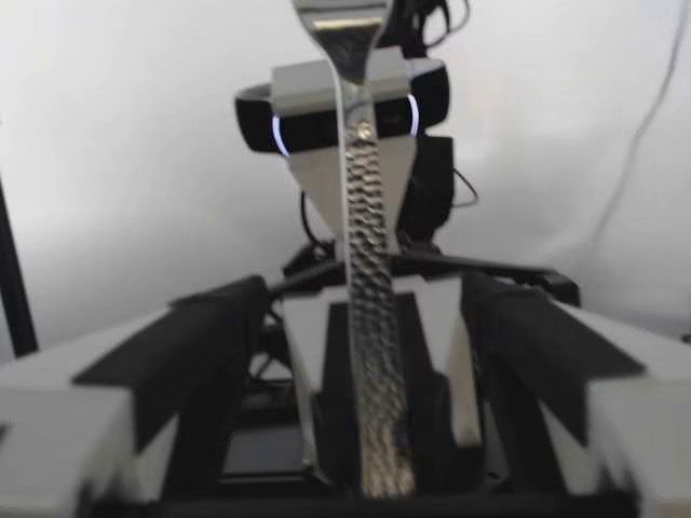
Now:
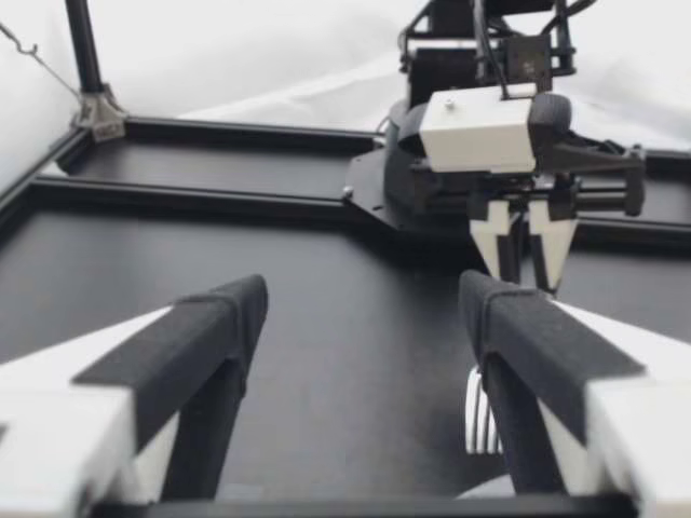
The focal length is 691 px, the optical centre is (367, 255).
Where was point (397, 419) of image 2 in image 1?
out of view
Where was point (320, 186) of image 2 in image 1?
[280, 452]
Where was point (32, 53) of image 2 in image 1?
out of view
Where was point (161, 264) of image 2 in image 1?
out of view
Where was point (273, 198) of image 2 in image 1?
[227, 480]
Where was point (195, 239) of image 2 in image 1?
out of view
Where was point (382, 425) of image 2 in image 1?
out of view
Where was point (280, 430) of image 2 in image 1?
out of view
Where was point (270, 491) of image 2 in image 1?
out of view
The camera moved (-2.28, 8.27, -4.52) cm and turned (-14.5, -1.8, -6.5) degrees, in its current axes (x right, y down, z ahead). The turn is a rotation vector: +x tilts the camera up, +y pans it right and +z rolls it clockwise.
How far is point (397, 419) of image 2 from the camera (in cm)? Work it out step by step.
In image 1: out of view, so can't triangulate
Estimated depth ≈ 45.6 cm
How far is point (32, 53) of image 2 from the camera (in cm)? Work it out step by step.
In image 1: out of view, so can't triangulate
Estimated depth ≈ 72.8 cm
